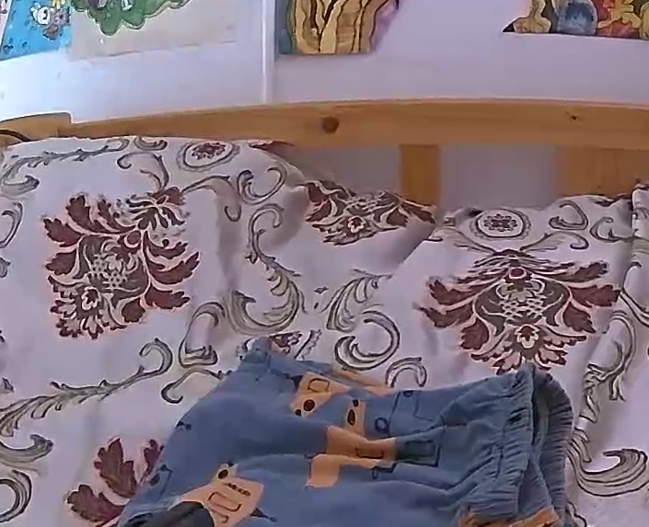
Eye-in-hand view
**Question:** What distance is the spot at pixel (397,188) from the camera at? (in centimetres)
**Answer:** Looks like 82.9 cm.

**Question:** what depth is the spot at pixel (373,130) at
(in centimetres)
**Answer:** It's roughly 81.9 cm from the lens.

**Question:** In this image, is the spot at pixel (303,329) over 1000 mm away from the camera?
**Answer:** no

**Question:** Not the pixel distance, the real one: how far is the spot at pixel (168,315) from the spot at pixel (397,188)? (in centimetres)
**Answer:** Straight line: 35.9 cm.

